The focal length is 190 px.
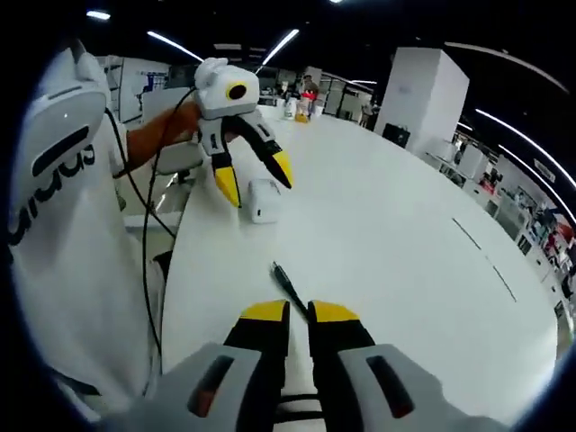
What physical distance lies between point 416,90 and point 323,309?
339.1 cm

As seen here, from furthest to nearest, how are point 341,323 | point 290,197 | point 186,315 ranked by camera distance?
point 290,197 → point 186,315 → point 341,323

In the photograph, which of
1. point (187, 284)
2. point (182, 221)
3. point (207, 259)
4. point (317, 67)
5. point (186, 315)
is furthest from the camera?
point (317, 67)

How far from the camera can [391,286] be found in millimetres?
182

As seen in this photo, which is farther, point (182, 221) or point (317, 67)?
point (317, 67)

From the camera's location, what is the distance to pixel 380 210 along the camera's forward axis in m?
0.315

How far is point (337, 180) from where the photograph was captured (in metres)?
0.377

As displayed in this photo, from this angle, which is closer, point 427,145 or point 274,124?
point 274,124

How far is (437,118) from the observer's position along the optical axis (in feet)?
6.831

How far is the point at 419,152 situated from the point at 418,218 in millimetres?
2886

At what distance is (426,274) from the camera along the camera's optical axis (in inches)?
8.10

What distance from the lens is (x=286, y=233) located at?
0.218 meters

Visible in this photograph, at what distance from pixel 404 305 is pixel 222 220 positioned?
0.738 ft

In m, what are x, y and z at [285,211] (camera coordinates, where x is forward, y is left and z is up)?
(0.254, 0.017, 0.011)

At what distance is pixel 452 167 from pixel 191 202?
2.705 metres

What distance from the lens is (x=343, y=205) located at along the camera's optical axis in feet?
0.977

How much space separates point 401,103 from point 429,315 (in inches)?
133.66

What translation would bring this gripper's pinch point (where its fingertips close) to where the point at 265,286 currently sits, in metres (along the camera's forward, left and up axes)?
(0.029, 0.040, -0.003)

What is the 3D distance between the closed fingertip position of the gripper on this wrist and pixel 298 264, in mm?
60

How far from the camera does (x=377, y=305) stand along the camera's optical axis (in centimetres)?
16.0

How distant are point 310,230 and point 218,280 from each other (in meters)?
0.124

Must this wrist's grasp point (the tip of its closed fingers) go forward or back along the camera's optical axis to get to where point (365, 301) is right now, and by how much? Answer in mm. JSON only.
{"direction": "forward", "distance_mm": 36}

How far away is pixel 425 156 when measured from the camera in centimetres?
244.6

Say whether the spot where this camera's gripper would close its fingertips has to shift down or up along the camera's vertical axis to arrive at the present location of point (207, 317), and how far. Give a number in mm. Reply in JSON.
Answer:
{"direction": "down", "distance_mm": 21}

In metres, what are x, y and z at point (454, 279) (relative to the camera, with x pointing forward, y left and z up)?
(0.205, -0.239, -0.092)

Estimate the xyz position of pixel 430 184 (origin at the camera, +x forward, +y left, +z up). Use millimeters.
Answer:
(584, -501, 134)

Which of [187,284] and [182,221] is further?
[182,221]
